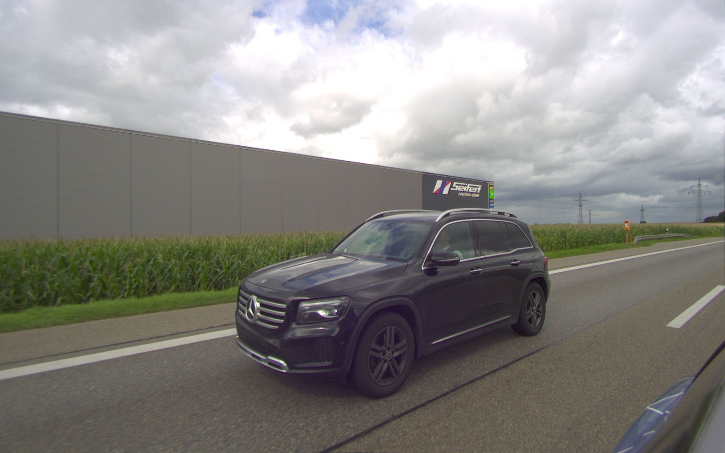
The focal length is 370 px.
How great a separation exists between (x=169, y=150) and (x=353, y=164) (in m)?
33.3

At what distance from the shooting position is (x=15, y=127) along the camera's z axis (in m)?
41.6

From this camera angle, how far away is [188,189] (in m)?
53.4

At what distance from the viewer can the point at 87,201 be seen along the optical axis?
150 feet

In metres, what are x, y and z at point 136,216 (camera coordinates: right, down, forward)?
(-28.99, -0.67, 49.10)

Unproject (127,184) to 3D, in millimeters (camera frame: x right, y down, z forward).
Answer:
(-29783, -4655, 48503)

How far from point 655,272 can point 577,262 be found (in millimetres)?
3145

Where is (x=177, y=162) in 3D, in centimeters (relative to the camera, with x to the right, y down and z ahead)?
(-2522, -805, 5244)

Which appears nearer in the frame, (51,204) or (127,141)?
(51,204)

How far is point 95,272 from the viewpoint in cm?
1040

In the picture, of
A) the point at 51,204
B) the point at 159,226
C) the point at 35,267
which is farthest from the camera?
the point at 159,226

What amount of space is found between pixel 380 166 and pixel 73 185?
5166 centimetres

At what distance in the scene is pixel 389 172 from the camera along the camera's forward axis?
79.9m

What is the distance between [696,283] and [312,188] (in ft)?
198

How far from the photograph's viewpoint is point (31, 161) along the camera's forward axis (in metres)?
42.4

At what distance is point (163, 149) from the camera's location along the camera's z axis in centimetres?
5135

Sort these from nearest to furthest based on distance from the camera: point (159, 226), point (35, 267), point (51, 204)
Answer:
point (35, 267), point (51, 204), point (159, 226)

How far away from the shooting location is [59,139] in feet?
145

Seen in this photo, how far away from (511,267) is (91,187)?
54.1 metres

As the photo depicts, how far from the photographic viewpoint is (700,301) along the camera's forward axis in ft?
23.8

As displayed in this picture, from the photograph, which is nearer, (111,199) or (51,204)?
(51,204)

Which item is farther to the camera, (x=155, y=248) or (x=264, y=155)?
(x=264, y=155)

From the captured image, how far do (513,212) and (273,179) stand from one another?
59154mm
